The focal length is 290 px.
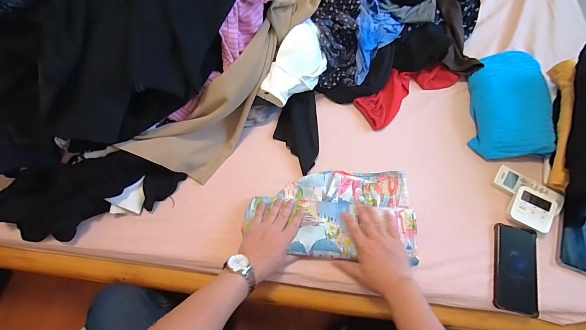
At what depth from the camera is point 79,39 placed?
1.519 ft

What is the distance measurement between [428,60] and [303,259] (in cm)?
55.9

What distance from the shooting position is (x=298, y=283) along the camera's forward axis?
59.6 centimetres

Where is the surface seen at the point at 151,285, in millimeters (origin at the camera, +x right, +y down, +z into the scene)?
(-313, 267, 634)

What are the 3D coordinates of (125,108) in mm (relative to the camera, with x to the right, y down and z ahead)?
(-323, -109, 551)

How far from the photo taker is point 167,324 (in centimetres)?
37.9

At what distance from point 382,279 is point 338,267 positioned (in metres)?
0.104

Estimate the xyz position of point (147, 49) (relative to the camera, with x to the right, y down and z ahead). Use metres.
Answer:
(-0.258, -0.204, 0.507)

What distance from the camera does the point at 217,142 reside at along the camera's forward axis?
2.213ft

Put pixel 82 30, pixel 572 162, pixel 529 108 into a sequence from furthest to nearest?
pixel 529 108
pixel 572 162
pixel 82 30

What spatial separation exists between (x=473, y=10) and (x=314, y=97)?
0.521 metres

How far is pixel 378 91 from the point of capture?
73.1 centimetres

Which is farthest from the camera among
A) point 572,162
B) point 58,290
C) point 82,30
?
point 58,290

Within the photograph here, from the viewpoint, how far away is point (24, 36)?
46.5 cm

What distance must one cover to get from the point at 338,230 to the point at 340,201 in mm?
70

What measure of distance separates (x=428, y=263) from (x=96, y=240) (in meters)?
0.710

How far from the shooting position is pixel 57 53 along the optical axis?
461mm

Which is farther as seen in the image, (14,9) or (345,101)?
(345,101)

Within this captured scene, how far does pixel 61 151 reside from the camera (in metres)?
0.615

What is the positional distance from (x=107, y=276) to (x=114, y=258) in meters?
0.038

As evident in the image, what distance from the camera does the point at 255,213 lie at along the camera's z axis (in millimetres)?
604

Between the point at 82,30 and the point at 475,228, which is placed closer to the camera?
the point at 82,30

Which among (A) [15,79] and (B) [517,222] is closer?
(A) [15,79]
